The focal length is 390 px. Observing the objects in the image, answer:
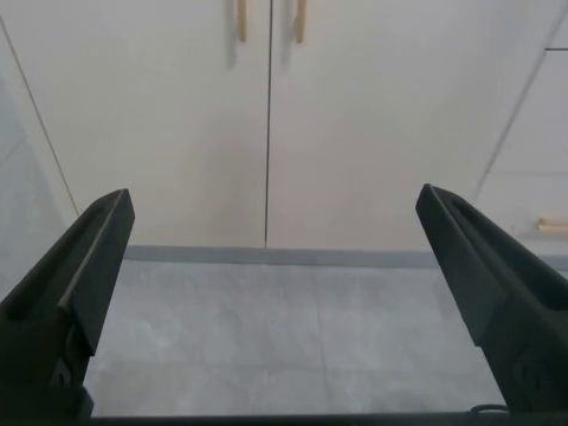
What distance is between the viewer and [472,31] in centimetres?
60.1

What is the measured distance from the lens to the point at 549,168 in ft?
2.585

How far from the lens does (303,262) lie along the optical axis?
3.374ft

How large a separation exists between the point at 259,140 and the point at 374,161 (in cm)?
22.4

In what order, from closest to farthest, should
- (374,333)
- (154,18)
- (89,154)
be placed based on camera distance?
(154,18) < (89,154) < (374,333)

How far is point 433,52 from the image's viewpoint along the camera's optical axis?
61.9 cm

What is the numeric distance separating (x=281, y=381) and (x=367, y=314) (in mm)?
266

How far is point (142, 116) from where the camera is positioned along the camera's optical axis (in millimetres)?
669

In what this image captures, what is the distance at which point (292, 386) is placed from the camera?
78.7cm

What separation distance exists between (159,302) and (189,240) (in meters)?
0.175

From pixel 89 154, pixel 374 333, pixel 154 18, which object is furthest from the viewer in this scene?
pixel 374 333

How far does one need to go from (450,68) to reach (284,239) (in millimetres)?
471

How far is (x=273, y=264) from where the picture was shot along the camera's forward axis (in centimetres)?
102.5

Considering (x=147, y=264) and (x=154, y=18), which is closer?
(x=154, y=18)

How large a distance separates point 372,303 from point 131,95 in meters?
0.702

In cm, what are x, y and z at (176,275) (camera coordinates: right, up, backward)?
(-27.7, -16.0, -97.6)

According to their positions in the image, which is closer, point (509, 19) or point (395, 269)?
point (509, 19)

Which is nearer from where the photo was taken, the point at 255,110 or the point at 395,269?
the point at 255,110

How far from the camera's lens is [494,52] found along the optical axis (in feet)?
2.050

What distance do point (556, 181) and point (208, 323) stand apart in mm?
783

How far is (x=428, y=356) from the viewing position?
854 mm

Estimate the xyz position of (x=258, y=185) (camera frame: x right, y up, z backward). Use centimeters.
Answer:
(-5.3, 5.7, -78.5)

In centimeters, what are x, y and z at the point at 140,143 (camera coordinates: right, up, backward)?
(-27.1, 13.1, -70.6)
